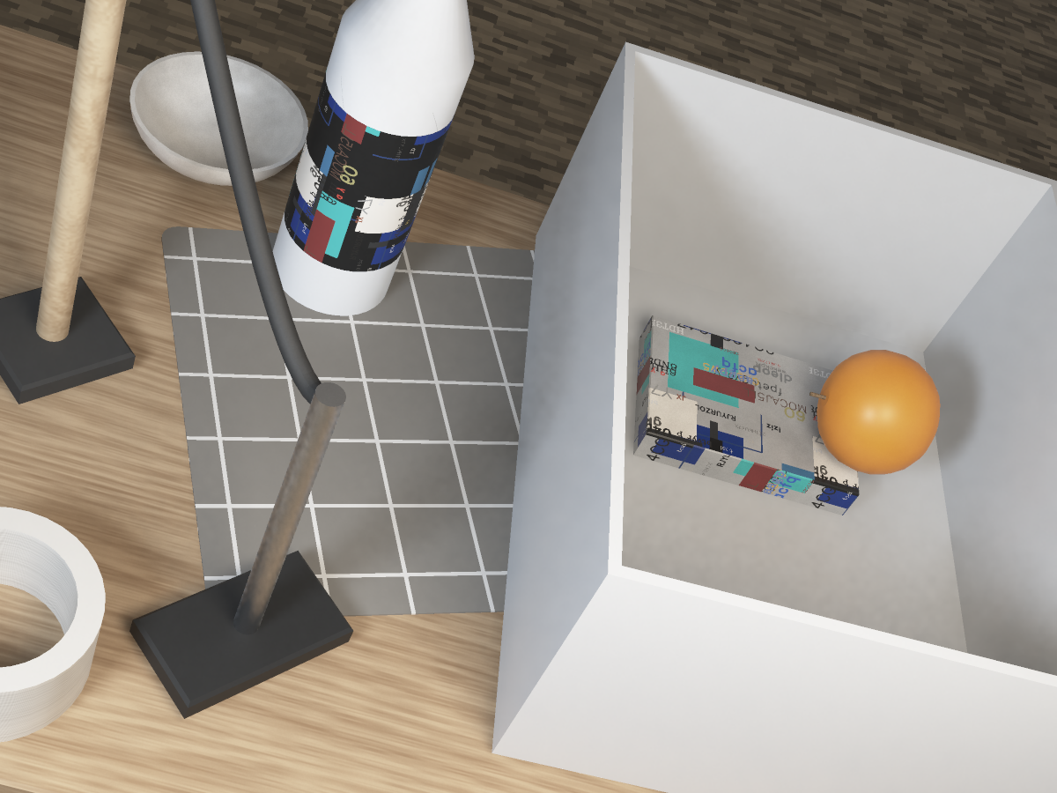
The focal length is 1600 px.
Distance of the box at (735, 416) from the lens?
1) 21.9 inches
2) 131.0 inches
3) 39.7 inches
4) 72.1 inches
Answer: 3
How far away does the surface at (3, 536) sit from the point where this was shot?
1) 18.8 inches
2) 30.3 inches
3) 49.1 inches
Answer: 2
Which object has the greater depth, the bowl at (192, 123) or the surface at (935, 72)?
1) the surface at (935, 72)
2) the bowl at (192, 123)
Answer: 1
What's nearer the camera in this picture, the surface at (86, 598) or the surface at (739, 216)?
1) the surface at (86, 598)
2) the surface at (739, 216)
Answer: 1
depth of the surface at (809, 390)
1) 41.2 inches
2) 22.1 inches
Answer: 1
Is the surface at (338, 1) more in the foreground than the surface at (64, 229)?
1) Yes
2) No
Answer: 2
